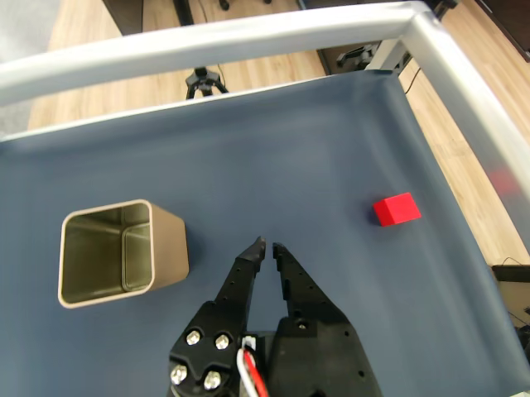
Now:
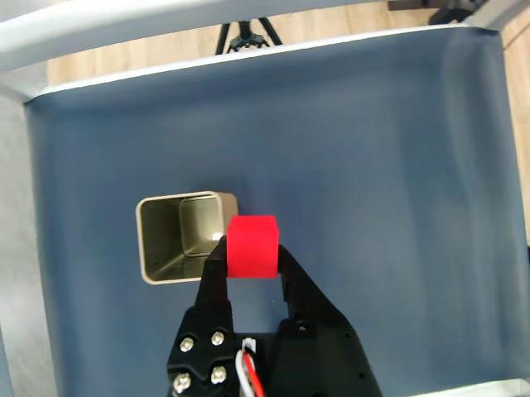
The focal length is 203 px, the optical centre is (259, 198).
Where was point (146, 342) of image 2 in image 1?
out of view
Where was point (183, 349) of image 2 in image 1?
on the gripper
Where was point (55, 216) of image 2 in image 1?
out of view
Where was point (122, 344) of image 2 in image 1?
out of view
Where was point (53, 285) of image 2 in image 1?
out of view
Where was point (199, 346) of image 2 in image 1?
on the gripper
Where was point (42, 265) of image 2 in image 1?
out of view
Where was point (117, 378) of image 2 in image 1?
out of view
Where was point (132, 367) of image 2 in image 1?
out of view
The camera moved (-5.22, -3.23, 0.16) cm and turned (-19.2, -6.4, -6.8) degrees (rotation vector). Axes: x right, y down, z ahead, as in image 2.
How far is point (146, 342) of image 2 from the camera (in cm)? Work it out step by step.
In image 1: out of view, so can't triangulate
Depth ≈ 24.5 cm
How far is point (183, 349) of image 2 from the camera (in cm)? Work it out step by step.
In image 1: it moves with the camera, so can't triangulate
Depth ≈ 7.3 cm
